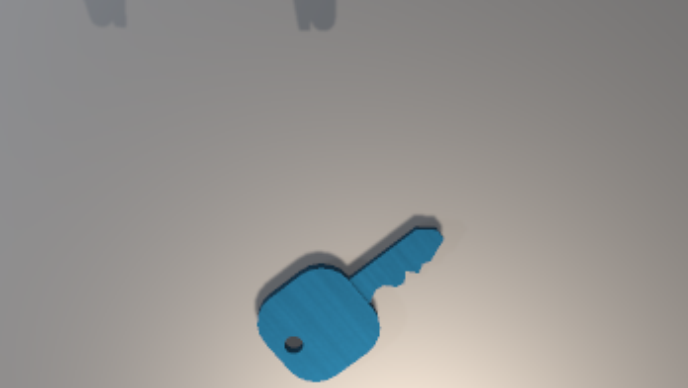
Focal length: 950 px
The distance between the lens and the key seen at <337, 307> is 194 millimeters.
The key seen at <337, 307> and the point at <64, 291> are 57 millimeters apart.
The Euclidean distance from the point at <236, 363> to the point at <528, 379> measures 63 millimeters.
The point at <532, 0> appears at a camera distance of 183 millimeters.
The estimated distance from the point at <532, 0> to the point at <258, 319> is 82 millimeters.
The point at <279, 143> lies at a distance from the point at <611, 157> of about 66 millimeters.
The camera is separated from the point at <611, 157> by 191 millimeters.
